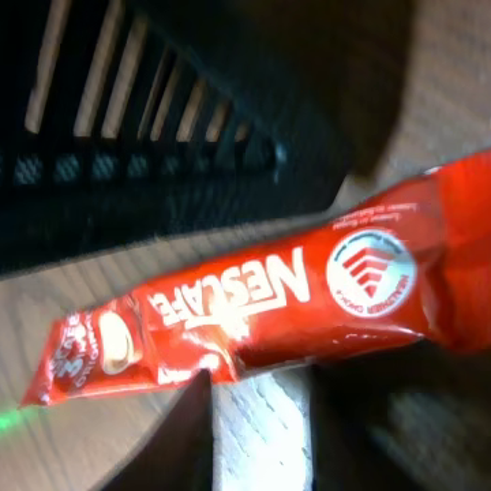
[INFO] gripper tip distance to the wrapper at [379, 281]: 41 mm
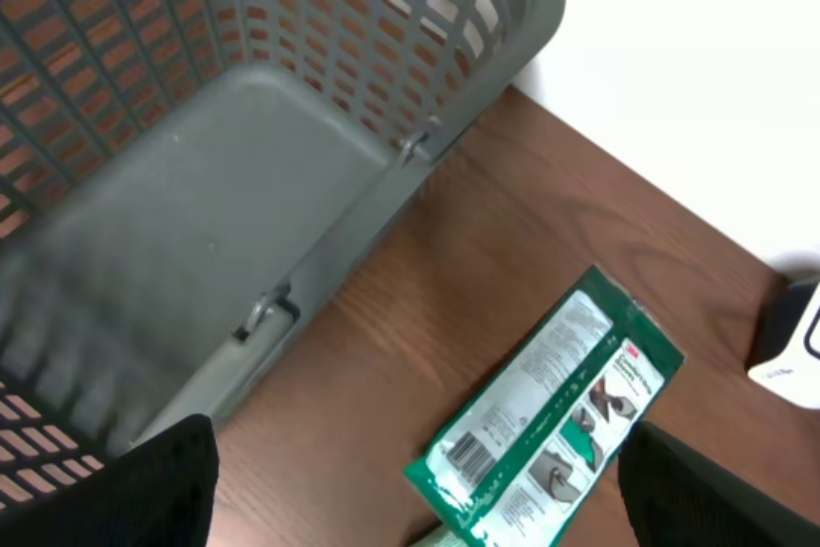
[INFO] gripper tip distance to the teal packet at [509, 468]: 365 mm
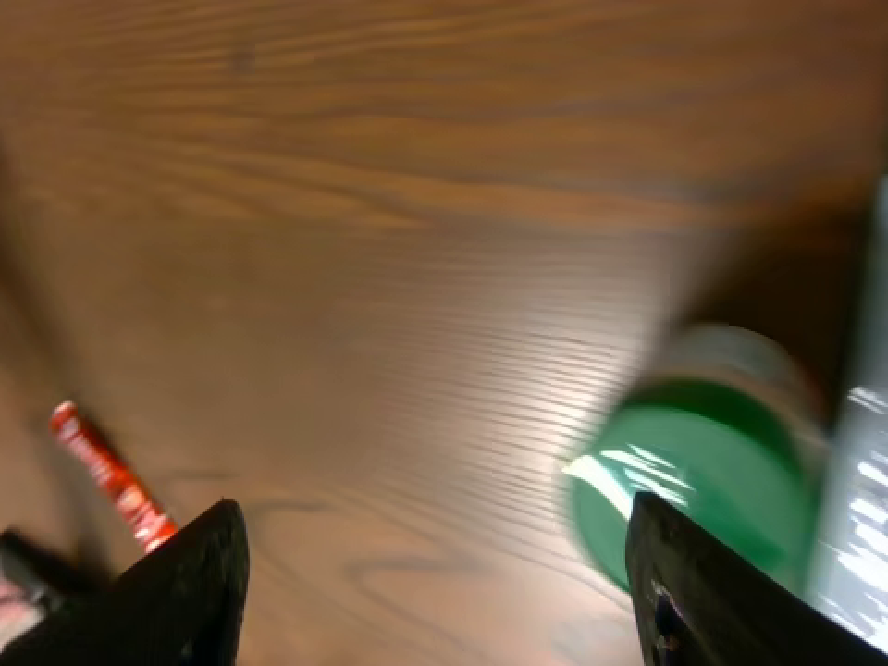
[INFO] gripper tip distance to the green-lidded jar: 96 mm
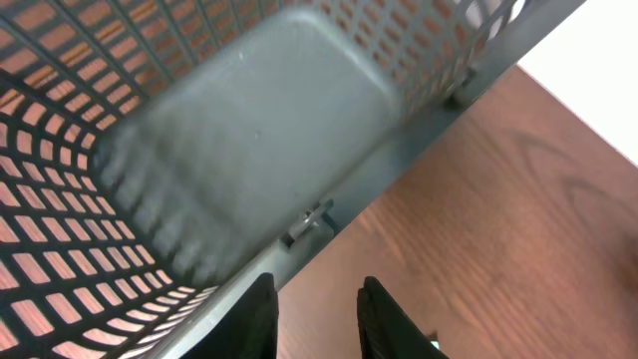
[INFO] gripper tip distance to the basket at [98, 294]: 230 mm
